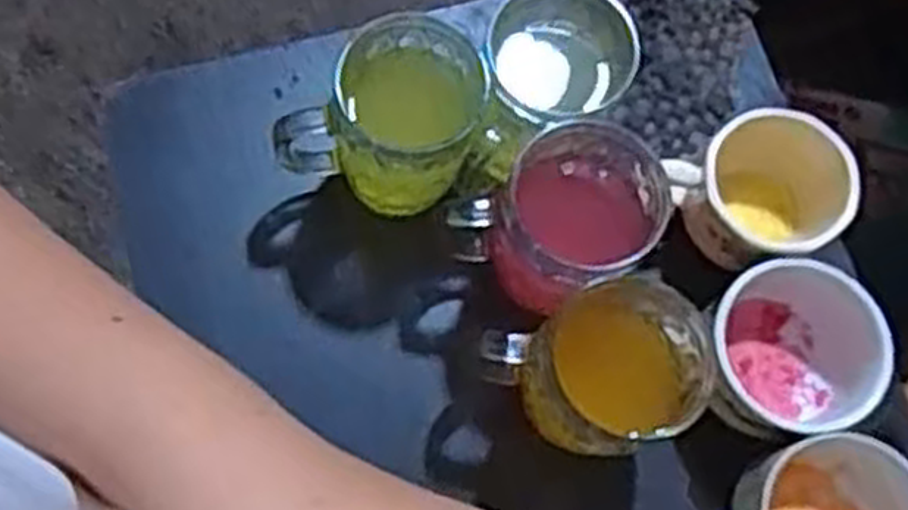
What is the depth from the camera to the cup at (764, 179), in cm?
61.0
